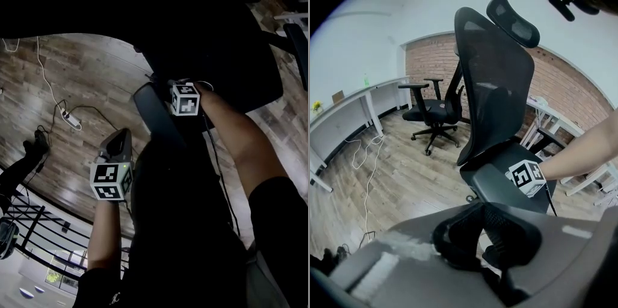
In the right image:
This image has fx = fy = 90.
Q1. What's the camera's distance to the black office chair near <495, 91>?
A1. 26.2 cm

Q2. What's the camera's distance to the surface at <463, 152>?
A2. 39.4 cm

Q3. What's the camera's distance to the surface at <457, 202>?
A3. 72.4 cm

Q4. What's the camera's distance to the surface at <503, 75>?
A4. 24.7 cm

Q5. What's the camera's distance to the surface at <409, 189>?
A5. 76.2 cm

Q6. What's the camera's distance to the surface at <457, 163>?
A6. 41.3 cm

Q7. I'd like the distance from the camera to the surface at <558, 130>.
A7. 92.6 cm

